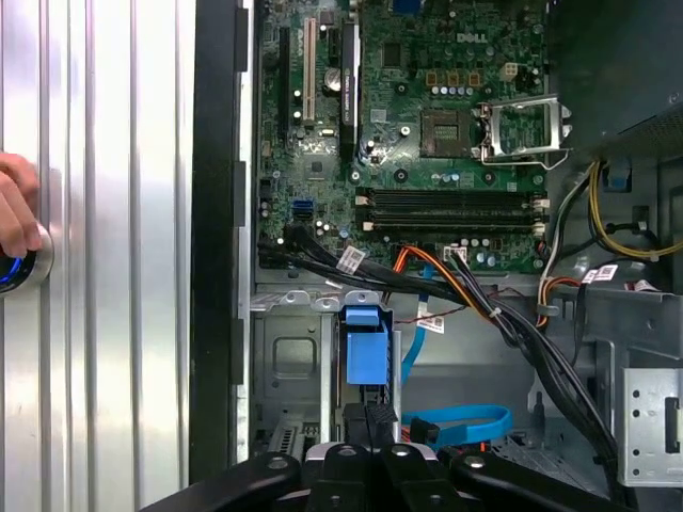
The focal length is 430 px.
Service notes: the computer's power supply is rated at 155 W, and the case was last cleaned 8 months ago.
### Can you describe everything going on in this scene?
An open desktop computer case lies flat, showing a green motherboard, black memory slots, bundles of cables and blue plastic parts. To the left is a ridged silver metal surface, with a person's hand at the edge holding something dark with a blue glow. Black gripper parts reach in from the bottom of the view.

### Not the pixel distance, the real one: how far is pixel [549, 281] from the point at pixel [366, 357]? (Unit: millimetres)
205 mm

### Estimate the camera's range to the point at pixel [366, 357]. (Unit: millimetres)
219 mm

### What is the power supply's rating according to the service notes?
155 W

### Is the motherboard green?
Yes, it's green.

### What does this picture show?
It shows the inside of an opened desktop computer, with a gripper at the bottom and a person's hand at the left edge.

### What is the depth value of pixel [78, 457]? (Unit: millimetres)
371 mm

### Where along the depth axis is pixel [549, 281], counting from the camera? (Unit: millimetres)
345 mm

